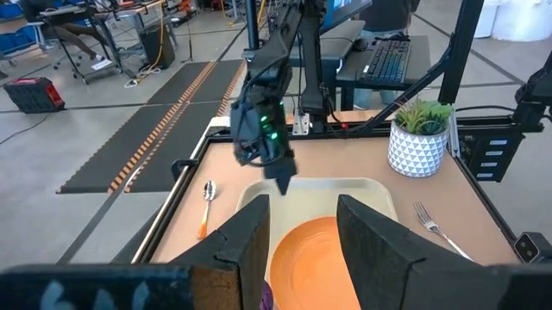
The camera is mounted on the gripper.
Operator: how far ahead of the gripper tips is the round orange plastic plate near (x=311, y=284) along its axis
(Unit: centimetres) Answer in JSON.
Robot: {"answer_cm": 29.0}
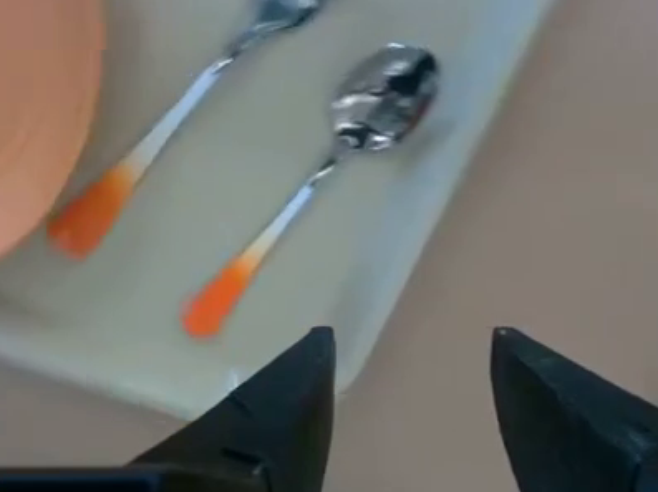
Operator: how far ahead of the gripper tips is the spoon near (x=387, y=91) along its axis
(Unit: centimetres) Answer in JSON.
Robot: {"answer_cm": 15.2}
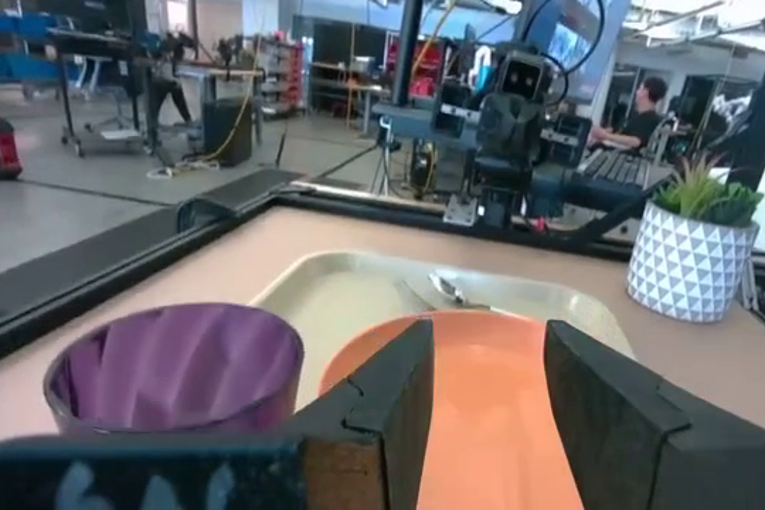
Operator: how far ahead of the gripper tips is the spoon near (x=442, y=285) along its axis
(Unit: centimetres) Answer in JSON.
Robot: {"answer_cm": 38.8}
